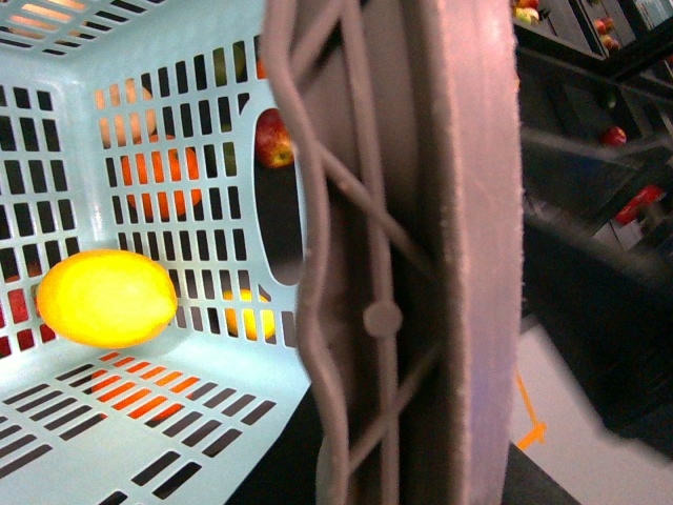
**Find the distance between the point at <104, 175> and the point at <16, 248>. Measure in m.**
0.07 metres

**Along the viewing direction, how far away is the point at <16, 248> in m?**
0.26 metres

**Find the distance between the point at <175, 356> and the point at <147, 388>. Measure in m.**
0.03 metres

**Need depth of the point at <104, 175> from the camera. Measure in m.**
0.29 metres

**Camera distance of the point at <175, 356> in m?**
0.29 metres

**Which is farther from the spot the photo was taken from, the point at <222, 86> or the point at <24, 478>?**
The point at <222, 86>

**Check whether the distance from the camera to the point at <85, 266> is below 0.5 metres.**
Yes

